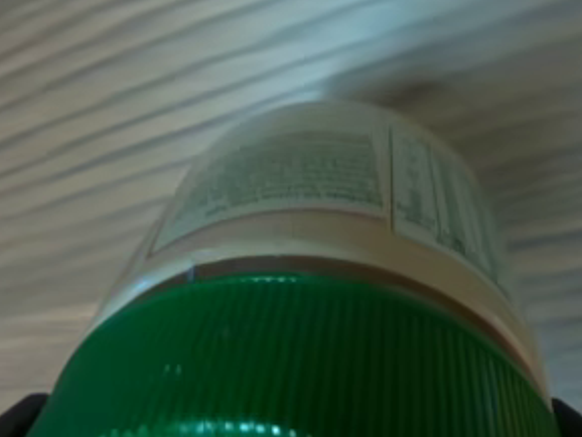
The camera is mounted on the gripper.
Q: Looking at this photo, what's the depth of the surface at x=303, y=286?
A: 6.8cm.
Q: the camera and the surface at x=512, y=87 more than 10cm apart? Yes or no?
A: Yes.
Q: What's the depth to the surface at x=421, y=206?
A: 8.7cm.
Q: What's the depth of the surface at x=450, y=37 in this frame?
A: 18.7cm.
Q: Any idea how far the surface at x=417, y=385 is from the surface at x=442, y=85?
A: 14.5cm.
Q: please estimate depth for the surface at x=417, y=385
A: 6.1cm.
